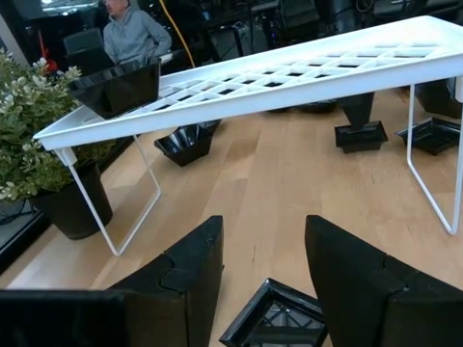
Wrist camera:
Estimate the sideways and vertical offset of the small green potted plant seen at (2,126) from the gripper's line of sight.
Options: 225 millimetres to the right / 1 millimetre up | 225 millimetres to the left / 1 millimetre up
-> 225 millimetres to the left / 1 millimetre up
the move, not forward, that aims the claw at the square plate seen at (276,313)?
Options: 20 millimetres to the left / 120 millimetres up | 20 millimetres to the right / 120 millimetres up | 20 millimetres to the left / 120 millimetres down | 20 millimetres to the right / 120 millimetres down
-> 20 millimetres to the right / 120 millimetres down
Robot, how far forward along the approach axis is the small green potted plant seen at (2,126) from your fingertips?
Options: 1249 millimetres | 662 millimetres | 186 millimetres | 350 millimetres
-> 186 millimetres
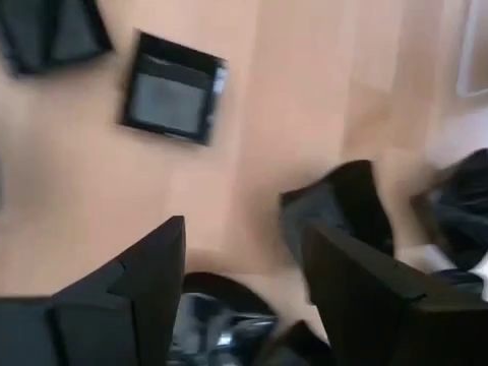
Estimate the sideways and vertical offset of the square plate seen at (174,85) from the gripper's line of sight.
Options: 36 millimetres to the left / 39 millimetres down | 36 millimetres to the left / 39 millimetres up | 36 millimetres to the right / 39 millimetres up | 36 millimetres to the right / 39 millimetres down
-> 36 millimetres to the left / 39 millimetres up
the move, not forward, that aims the claw at the rounded plate seen at (219,306)?
Options: 7 millimetres to the left / 94 millimetres down | 7 millimetres to the left / 94 millimetres up
-> 7 millimetres to the left / 94 millimetres down
Robot, how far forward along the approach axis is the square plate seen at (174,85) from your fingertips?
Options: 71 millimetres | 125 millimetres | 389 millimetres | 221 millimetres
-> 125 millimetres
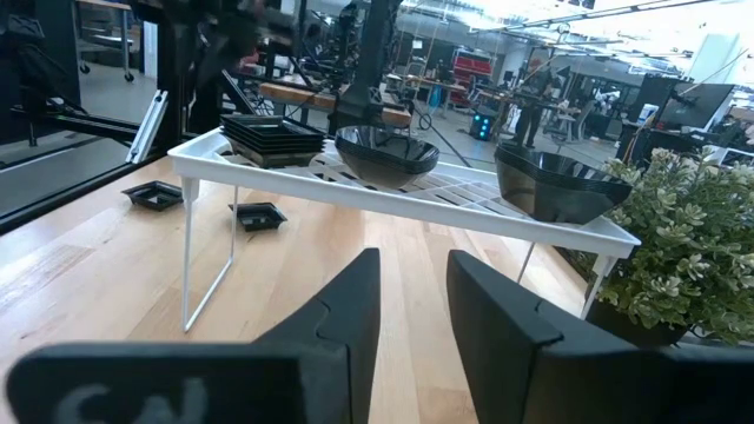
Robot, how far forward along the approach axis is the tray seen at (256,214) from your fingertips?
Options: 809 millimetres | 557 millimetres | 384 millimetres | 1174 millimetres
-> 384 millimetres
